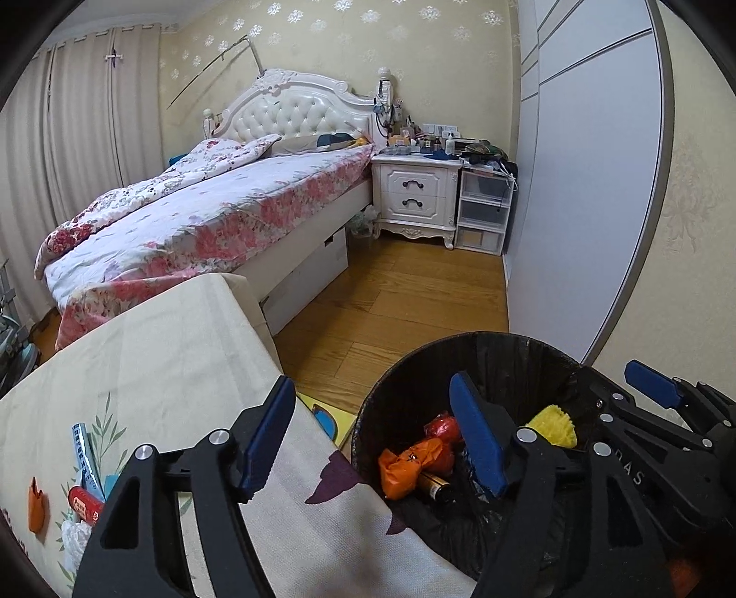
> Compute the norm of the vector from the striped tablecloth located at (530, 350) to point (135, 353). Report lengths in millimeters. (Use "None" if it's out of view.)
None
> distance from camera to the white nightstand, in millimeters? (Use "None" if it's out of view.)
1581
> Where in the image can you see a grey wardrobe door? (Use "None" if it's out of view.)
(589, 184)
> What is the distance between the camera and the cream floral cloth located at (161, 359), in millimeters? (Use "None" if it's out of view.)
204
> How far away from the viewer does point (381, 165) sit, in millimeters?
1509
